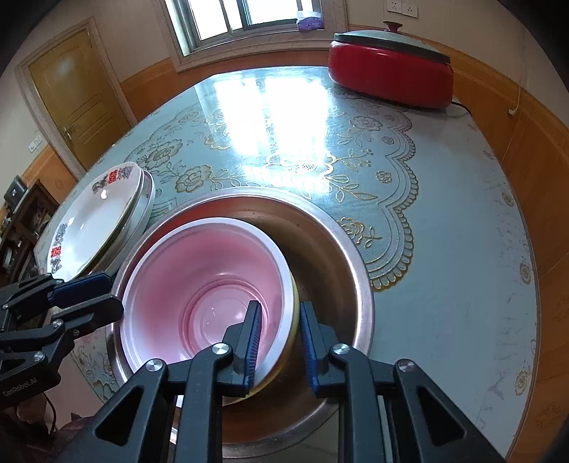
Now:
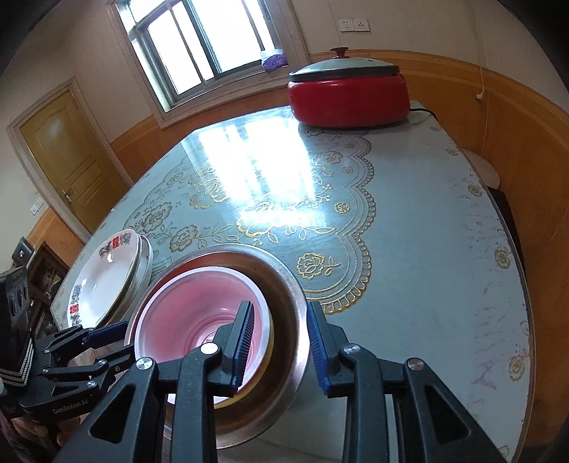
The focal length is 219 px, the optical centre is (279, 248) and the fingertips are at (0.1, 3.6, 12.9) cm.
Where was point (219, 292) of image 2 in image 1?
[232, 251]
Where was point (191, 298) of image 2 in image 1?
[198, 254]
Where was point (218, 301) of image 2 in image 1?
[230, 261]
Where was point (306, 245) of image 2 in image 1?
[343, 209]
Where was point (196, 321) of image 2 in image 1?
[201, 282]
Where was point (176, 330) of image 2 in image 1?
[175, 289]
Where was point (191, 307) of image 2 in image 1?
[196, 264]
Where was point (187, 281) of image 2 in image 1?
[194, 233]
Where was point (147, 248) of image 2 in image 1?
[149, 185]
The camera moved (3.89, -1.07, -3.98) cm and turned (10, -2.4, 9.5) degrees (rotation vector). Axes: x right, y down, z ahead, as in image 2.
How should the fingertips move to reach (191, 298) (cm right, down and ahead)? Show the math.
In image 1: (198, 254)
Lens distortion: too large to triangulate
Depth by eye ≈ 18.4 cm
Right of the camera ≈ -8.0 cm
Down from the camera ≈ 4.6 cm
Offset = (right, down, depth) − fingertips = (-8.0, 4.6, 18.4) − (0.1, 3.6, 12.9) = (-8.1, 1.0, 5.5) cm
Between the fingers? no
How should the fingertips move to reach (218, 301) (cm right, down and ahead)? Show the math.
In image 1: (230, 261)
Lens distortion: too large to triangulate
Depth by eye ≈ 18.7 cm
Right of the camera ≈ -5.5 cm
Down from the camera ≈ 4.8 cm
Offset = (right, down, depth) − fingertips = (-5.5, 4.8, 18.7) − (0.1, 3.6, 12.9) = (-5.6, 1.2, 5.8) cm
Between the fingers? no
